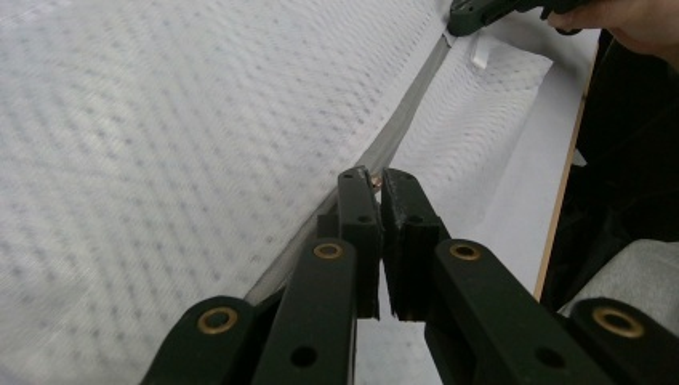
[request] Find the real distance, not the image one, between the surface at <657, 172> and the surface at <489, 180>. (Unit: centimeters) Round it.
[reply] 27
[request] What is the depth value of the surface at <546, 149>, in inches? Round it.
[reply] 10
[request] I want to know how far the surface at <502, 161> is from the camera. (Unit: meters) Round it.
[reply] 0.21
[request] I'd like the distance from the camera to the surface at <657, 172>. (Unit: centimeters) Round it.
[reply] 34
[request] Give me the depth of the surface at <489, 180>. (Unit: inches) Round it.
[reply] 8
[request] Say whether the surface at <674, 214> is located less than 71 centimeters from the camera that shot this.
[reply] yes
